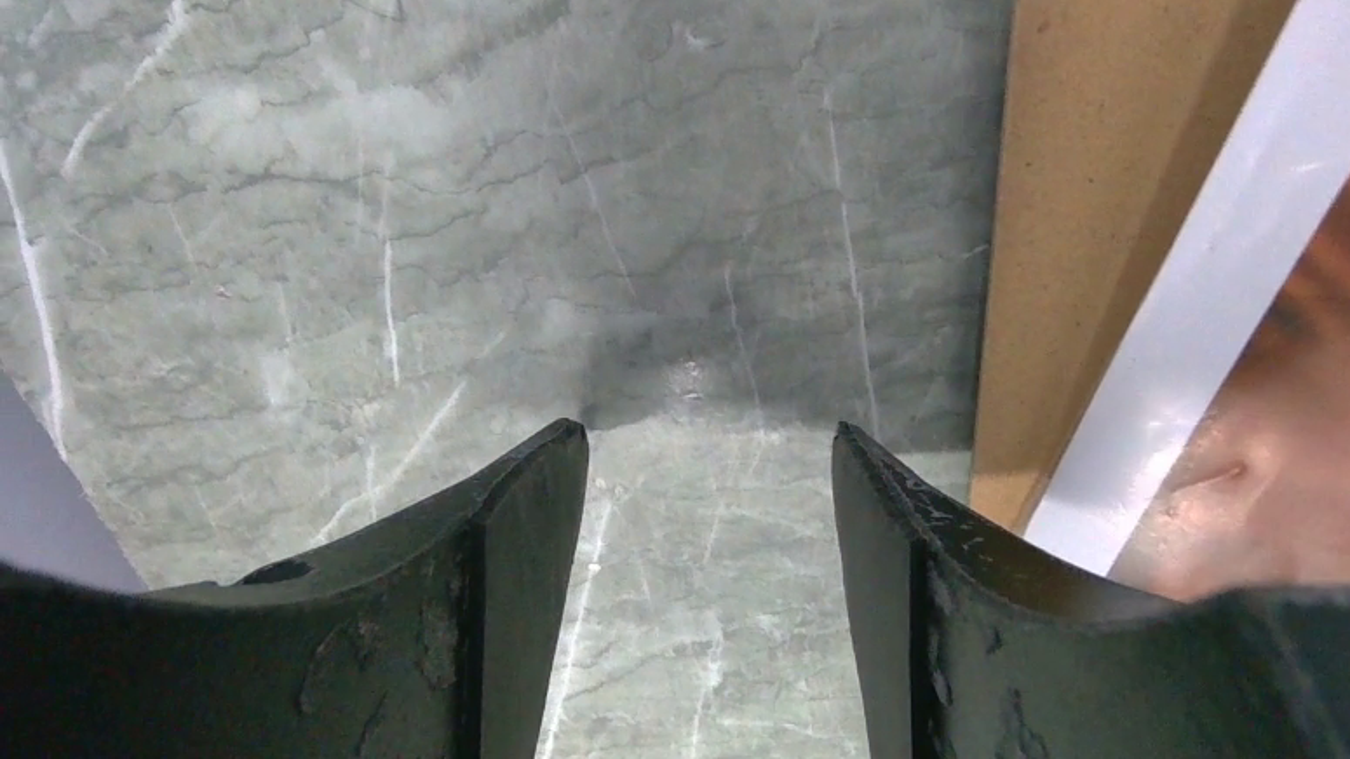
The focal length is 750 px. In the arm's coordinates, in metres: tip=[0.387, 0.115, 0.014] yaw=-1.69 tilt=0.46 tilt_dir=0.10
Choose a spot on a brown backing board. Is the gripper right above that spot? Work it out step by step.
Brown backing board: pixel (1152, 0)
Going straight down, the gripper lands at: (709, 422)
Error right in the image ≈ 0.067 m
Error up in the image ≈ 0.080 m
Image right, in the arm's axes = (cos(yaw), sin(yaw)) = (cos(-1.69), sin(-1.69)) = (-0.119, -0.993)
Image up, in the arm's axes = (-sin(yaw), cos(yaw)) = (0.993, -0.119)
Move = error right × image right + error up × image up = 0.067 × (-0.119, -0.993) + 0.080 × (0.993, -0.119) = (0.071, -0.076) m
Goal = tip + move = (0.387, 0.115) + (0.071, -0.076) = (0.458, 0.039) m
Distance to move = √(0.071² + (-0.076)²) = 0.104 m
Lined up (within 0.02 m)? 0.104 ≥ 0.02, so no
